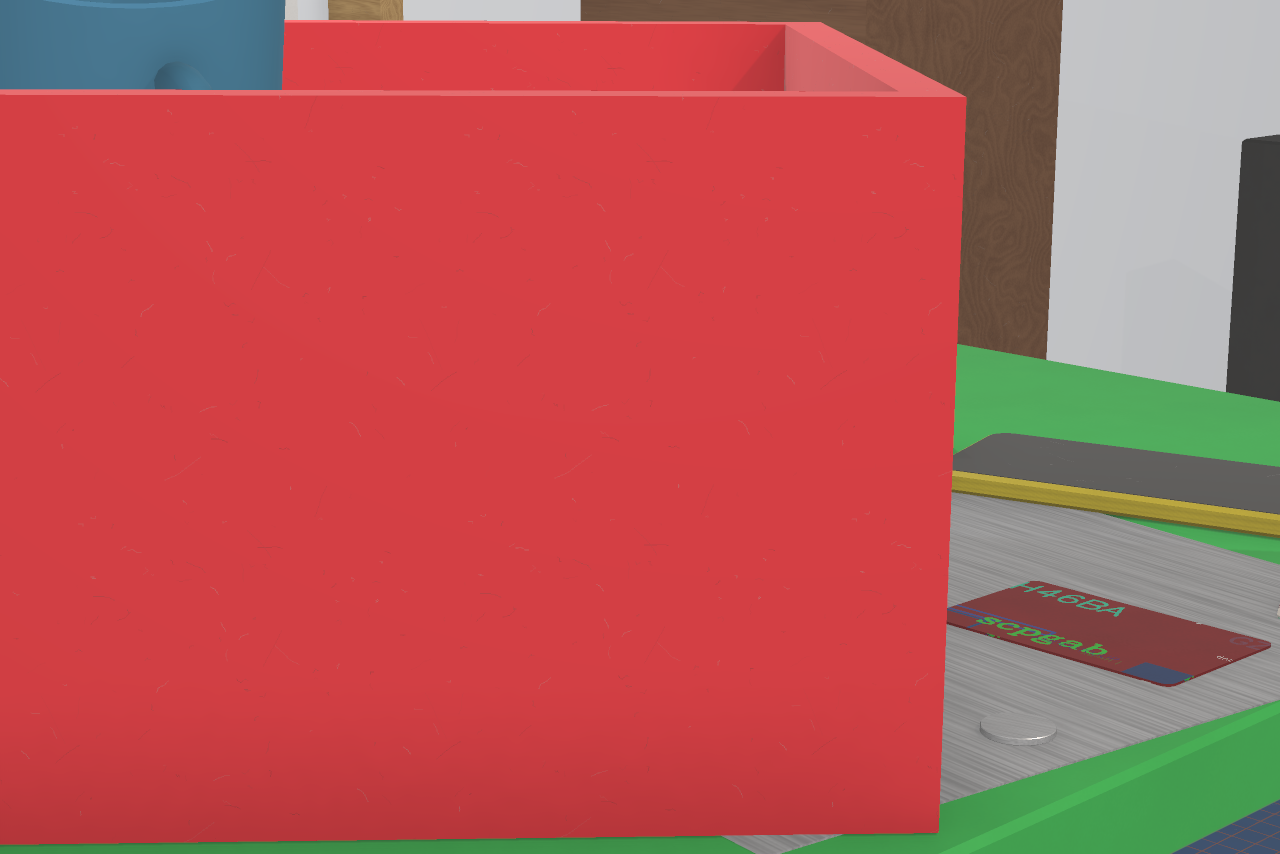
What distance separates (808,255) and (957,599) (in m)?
0.236

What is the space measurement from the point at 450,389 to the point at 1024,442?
0.417 metres

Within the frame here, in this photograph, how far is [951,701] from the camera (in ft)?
2.092

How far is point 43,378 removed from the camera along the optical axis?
1.693 feet

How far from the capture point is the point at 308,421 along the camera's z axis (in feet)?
1.709

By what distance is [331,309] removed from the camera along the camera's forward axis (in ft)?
1.691

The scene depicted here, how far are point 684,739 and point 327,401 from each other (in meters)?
0.112

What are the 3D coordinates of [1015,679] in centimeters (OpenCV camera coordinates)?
(10.4, 7.0, 65.5)

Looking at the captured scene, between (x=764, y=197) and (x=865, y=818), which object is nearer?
(x=764, y=197)

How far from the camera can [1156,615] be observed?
0.710 metres

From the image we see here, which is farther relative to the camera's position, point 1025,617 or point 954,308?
point 1025,617

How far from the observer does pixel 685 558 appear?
532 mm

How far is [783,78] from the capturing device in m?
0.755

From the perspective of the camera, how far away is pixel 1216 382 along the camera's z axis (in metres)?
4.424

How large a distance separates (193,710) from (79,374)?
0.081 meters

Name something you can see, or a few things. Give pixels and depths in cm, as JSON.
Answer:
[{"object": "card", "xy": [1103, 633], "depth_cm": 69.3}]

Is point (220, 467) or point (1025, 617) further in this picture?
point (1025, 617)

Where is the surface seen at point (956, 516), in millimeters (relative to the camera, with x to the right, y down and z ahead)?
(110, 31, 821)
